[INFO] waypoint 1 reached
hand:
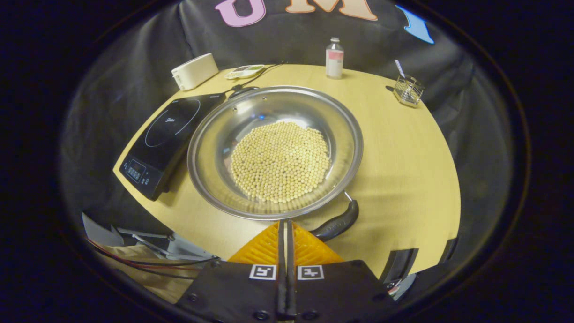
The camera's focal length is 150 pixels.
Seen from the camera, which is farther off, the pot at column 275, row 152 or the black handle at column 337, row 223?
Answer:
The pot.
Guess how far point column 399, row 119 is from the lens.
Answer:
32 centimeters.
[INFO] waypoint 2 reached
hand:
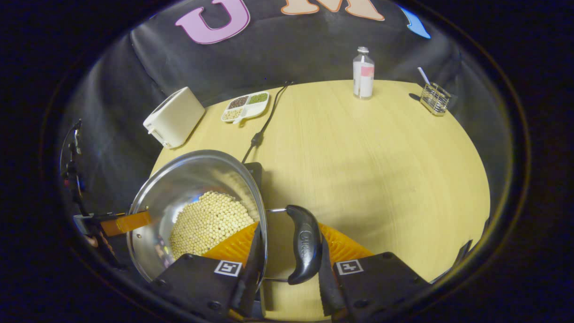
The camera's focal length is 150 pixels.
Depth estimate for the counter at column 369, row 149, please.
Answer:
29 centimeters.
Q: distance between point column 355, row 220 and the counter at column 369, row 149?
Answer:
17 centimeters.
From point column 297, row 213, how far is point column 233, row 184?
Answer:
11 centimeters.
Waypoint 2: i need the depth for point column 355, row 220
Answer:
21 centimeters.
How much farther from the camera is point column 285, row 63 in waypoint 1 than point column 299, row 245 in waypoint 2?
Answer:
51 centimeters.
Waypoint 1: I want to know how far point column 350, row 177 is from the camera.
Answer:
17 centimeters.
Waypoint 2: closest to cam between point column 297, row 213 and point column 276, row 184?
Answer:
Point column 297, row 213.
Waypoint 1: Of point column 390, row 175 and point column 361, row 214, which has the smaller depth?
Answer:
Point column 361, row 214.
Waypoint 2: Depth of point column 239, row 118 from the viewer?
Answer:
42 centimeters.
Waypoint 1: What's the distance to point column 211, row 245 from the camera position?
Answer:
19 centimeters.
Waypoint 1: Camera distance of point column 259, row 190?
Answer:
24 centimeters.
